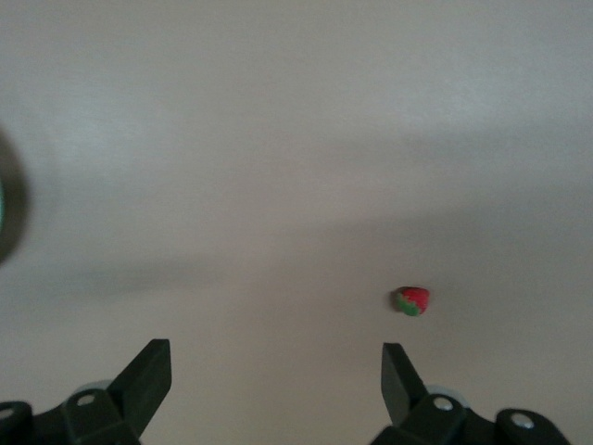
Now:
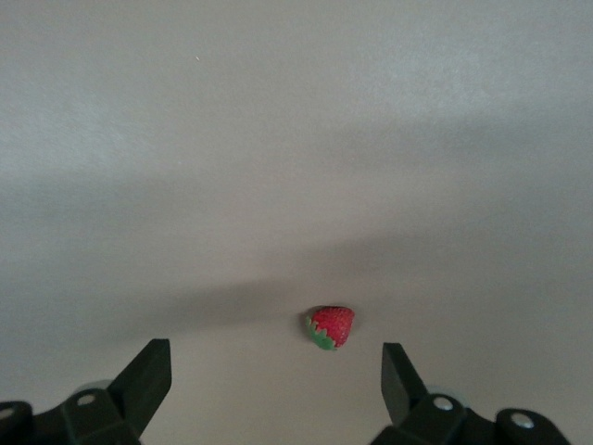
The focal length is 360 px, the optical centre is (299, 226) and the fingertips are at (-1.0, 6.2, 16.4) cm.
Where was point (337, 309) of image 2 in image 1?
[417, 289]
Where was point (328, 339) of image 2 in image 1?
[416, 307]
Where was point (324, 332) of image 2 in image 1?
[414, 303]
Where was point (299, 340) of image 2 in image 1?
[389, 310]
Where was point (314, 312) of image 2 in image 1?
[402, 290]
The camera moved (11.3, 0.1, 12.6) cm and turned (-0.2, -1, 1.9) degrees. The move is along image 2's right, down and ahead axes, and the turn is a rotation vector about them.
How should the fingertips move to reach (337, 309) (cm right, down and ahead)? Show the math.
Same point in image 1: (417, 289)
Lens distortion: small
With the camera's turn undone = (417, 289) rotated by (0.2, 1, -1.9) degrees = (426, 284)
Disparity in x = 426 - 337 = 89 px
Pixels from centre = 426 - 299 = 127 px
Depth = (focal length * move right - pixels from centre * move ahead) / disparity = (360 * 11.3 - 127 * 12.6) / 89 = (4068 - 1600.2) / 89 = 2467.8 / 89 = 27.7 cm
Right of the camera = (x - centre x) * depth / focal length = (337 - 299) * 27.7 / 360 = 2.9 cm
Down from the camera = (y - centre y) * depth / focal length = (309 - 226) * 27.7 / 360 = 6.4 cm
From the fingertips = (right, down, depth) - fingertips = (2.9, 6.4, 27.7) - (-1.0, 6.2, 16.4) = (3.9, 0.2, 11.3) cm
Between the fingers? no
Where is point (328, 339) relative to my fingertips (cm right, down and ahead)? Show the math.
Same point in image 1: (416, 307)
Lens distortion: small
With the camera's turn undone = (416, 307) rotated by (0.2, 1, -1.9) degrees = (426, 302)
Disparity in x = 426 - 328 = 98 px
Pixels from centre = 426 - 299 = 127 px
Depth = (focal length * move right - pixels from centre * move ahead) / disparity = (360 * 11.3 - 127 * 12.6) / 98 = (4068 - 1600.2) / 98 = 2467.8 / 98 = 25.2 cm
Right of the camera = (x - centre x) * depth / focal length = (328 - 299) * 25.2 / 360 = 2.0 cm
Down from the camera = (y - centre y) * depth / focal length = (339 - 226) * 25.2 / 360 = 7.9 cm
From the fingertips = (right, down, depth) - fingertips = (2.0, 7.9, 25.2) - (-1.0, 6.2, 16.4) = (3.0, 1.7, 8.8) cm
Between the fingers? no
